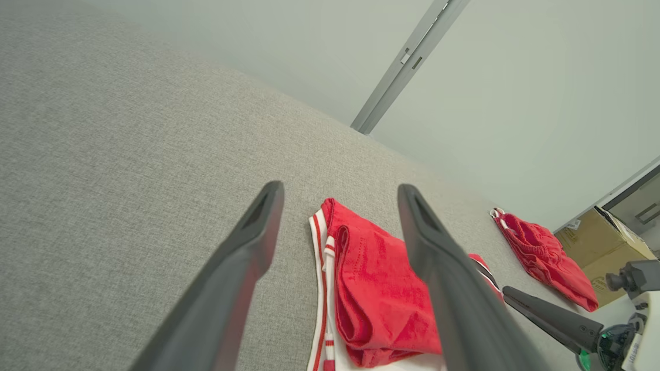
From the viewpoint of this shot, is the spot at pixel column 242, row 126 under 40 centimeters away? yep
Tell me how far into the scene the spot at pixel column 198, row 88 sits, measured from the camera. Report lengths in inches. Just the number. 12.4
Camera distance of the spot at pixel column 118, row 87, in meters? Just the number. 0.255
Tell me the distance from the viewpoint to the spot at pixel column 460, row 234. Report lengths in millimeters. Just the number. 394
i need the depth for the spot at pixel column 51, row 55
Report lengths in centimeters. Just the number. 24.0
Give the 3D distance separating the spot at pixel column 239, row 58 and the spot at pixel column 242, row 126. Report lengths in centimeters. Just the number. 35.5
